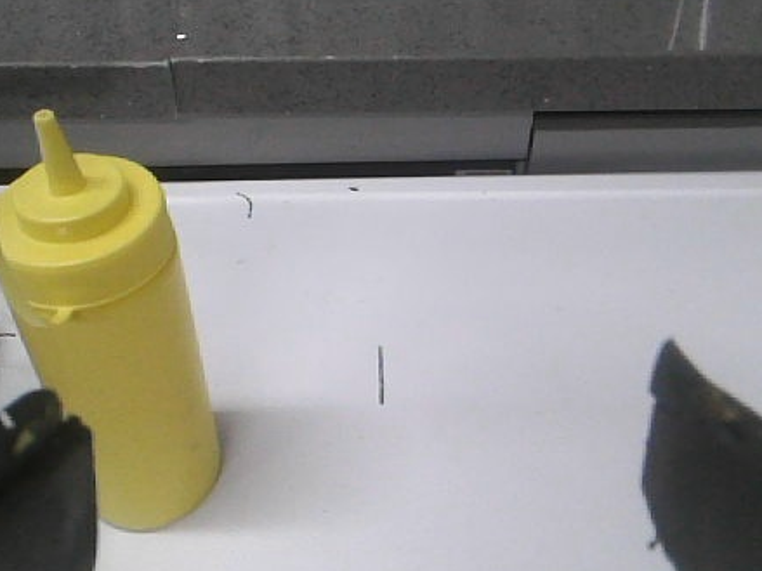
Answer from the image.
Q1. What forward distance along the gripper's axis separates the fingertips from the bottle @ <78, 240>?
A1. 16.1 cm along the approach axis.

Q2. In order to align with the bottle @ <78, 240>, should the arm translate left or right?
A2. Going by the photo, left.

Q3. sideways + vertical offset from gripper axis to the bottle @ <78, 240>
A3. It's 9.1 cm left and 3.7 cm down in the gripper's frame.

